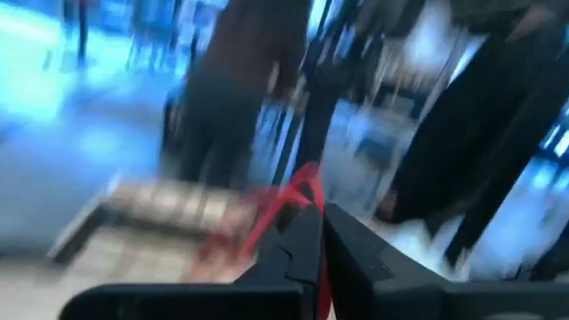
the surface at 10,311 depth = 301 millimeters.
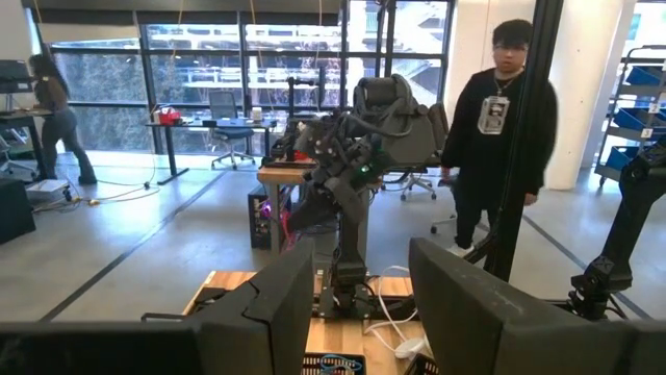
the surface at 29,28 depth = 4249 millimeters.
